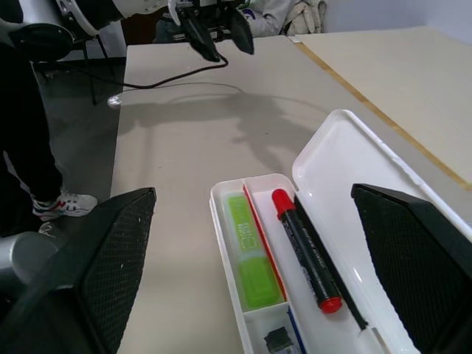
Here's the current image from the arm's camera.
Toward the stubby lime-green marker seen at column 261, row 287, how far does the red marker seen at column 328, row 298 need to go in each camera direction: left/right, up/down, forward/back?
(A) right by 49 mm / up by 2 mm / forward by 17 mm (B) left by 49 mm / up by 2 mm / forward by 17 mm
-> (B)
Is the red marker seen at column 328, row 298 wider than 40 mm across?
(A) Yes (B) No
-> (B)
